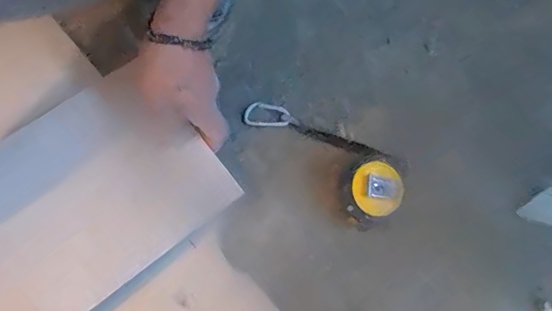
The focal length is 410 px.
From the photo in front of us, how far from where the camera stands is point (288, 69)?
19.80 inches

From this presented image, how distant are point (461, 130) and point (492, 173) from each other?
5.7 centimetres

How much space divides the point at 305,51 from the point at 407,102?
13.9cm

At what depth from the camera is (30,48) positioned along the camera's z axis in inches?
19.40

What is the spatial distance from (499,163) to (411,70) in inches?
5.76

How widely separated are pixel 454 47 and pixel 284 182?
26.8 cm

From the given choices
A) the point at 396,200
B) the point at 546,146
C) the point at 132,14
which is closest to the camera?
the point at 396,200

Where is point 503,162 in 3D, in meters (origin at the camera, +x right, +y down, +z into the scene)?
(0.256, 0.007, 0.458)

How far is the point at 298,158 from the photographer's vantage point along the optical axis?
471 millimetres

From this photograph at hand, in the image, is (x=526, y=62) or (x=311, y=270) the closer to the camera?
(x=311, y=270)

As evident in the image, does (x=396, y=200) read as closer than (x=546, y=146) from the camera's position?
Yes

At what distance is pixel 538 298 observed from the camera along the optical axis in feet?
1.392

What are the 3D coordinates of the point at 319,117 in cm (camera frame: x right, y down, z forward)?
(5.2, -4.5, 48.5)

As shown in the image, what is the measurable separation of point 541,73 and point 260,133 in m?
0.342

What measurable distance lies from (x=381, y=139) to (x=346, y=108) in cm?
5.6

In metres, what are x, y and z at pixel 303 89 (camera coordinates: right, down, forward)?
(0.033, -0.080, 0.496)

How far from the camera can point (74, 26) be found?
0.491 m

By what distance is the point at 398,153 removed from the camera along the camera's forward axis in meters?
0.461

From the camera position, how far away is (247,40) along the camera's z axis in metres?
0.512

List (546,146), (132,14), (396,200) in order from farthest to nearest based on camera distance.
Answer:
(132,14) > (546,146) > (396,200)

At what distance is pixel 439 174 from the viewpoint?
0.454 metres

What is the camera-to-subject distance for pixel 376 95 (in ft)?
1.595
